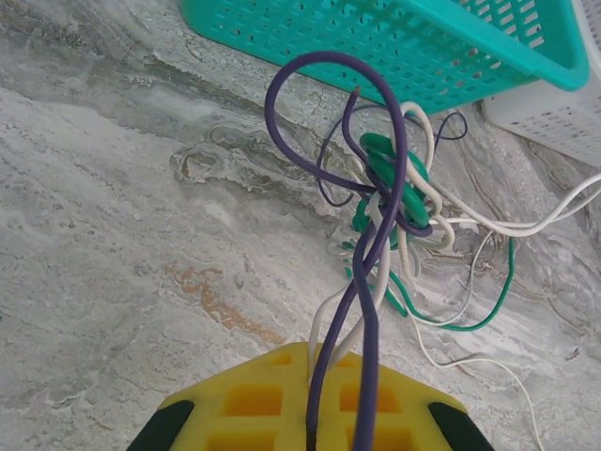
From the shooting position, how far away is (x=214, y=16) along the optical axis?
0.202 meters

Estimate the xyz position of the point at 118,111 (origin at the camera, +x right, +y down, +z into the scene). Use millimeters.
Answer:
(-95, -59, 187)

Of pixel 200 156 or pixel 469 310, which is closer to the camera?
pixel 200 156

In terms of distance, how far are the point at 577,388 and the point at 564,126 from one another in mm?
221

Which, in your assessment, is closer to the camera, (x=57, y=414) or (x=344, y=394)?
(x=344, y=394)

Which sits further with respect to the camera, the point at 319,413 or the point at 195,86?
the point at 195,86

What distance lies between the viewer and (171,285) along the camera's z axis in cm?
17.5

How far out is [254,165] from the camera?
0.707 feet

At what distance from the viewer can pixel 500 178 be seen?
33.3cm

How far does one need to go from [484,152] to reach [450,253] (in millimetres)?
118

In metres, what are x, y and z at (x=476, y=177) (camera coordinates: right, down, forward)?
(0.147, -0.042, 0.315)

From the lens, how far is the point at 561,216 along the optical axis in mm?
360

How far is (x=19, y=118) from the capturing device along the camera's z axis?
165 millimetres

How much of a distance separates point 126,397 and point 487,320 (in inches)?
9.36

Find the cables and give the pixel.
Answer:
[392,194]

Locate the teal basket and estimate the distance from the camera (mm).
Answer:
(423, 38), 196 mm

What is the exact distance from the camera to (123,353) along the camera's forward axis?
15.8cm

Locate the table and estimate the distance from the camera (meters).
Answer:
[142, 236], 0.175 meters

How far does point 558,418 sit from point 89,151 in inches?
14.19

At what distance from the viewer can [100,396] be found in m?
0.150
